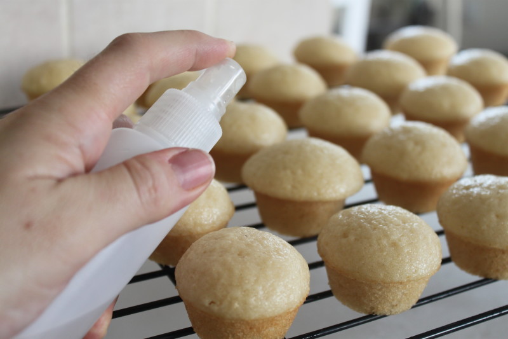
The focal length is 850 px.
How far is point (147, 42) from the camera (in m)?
0.289
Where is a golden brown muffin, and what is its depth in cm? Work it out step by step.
Pixel: (242, 284)
Edge pixels: (177, 283), (308, 285)
Apparent size = √((308 − 177)² + (285 − 283)²) = 131 px
Physical size ≈ 4.9 cm
Distance = focal length × physical size / apparent size = 850 × 4.9 / 131 = 31.8 cm
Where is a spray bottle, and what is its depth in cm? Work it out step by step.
Pixel: (138, 243)
Edge pixels: (58, 337), (226, 58)
Apparent size = √((226 − 58)² + (337 − 58)²) = 326 px
Physical size ≈ 11.0 cm
Distance = focal length × physical size / apparent size = 850 × 11.0 / 326 = 28.7 cm
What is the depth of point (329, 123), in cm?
48.6
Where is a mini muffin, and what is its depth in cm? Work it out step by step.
Pixel: (301, 184)
Edge pixels: (254, 194), (360, 171)
Apparent size = √((360 − 254)² + (194 − 171)²) = 108 px
Physical size ≈ 5.3 cm
Distance = focal length × physical size / apparent size = 850 × 5.3 / 108 = 41.7 cm
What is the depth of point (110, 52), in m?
0.280
